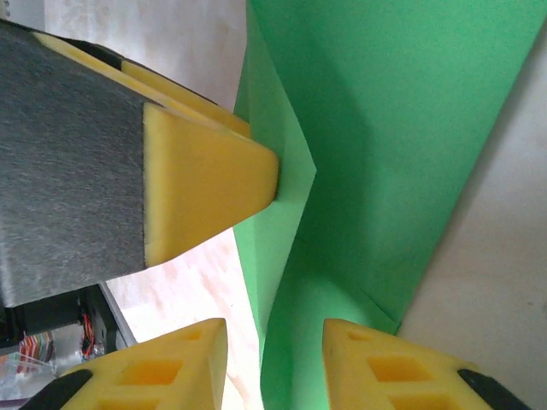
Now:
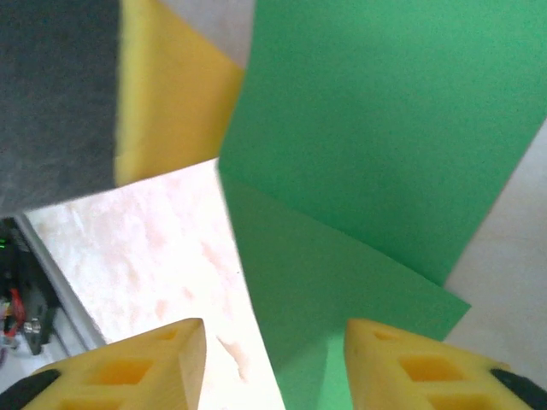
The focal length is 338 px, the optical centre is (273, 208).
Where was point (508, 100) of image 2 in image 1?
[453, 106]
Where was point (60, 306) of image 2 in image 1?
[118, 330]
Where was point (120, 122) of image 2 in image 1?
moved
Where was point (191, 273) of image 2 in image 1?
[198, 305]
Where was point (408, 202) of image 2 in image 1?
[365, 233]
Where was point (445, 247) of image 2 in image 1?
[407, 286]
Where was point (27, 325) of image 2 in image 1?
[95, 348]
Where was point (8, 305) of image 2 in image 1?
[82, 328]
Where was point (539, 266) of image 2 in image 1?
[514, 312]
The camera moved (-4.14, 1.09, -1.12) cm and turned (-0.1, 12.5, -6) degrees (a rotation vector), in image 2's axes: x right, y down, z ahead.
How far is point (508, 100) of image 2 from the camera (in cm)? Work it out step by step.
Match in image 1: (453, 106)
Lens distortion: small
Corrected for the turn = (453, 106) rotated by (0.1, -12.5, 6) degrees = (376, 128)
Disparity in x = 376 - 508 = -132 px
Pixels from centre = 376 - 273 = 103 px
Depth = (focal length * move right - pixels from centre * move ahead) / disparity = (338 * (-4.14) - 103 * (-1.12)) / (-132) = (-1399.32 - (-115.36)) / (-132) = -1283.96 / (-132) = 9.7 cm
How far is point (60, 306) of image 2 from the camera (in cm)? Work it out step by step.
Match in image 1: (118, 330)
Lens distortion: small
Corrected for the turn = (118, 330) rotated by (0.1, -12.5, 6) degrees = (3, 323)
Disparity in x = 3 - 60 = -57 px
Pixels from centre = 3 - 273 = -270 px
Depth = (focal length * move right - pixels from centre * move ahead) / disparity = (338 * (-4.14) - (-270) * (-1.12)) / (-57) = (-1399.32 - 302.4) / (-57) = -1701.72 / (-57) = 29.9 cm
